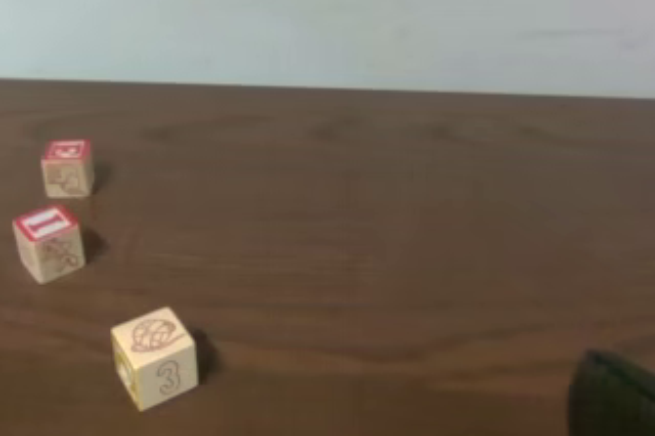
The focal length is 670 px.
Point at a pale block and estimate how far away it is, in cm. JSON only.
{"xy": [152, 338], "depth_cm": 30.4}
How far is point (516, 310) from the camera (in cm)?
36.1
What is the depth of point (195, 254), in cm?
40.7
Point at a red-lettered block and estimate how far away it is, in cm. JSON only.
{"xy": [66, 162], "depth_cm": 45.2}
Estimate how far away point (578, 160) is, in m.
0.501
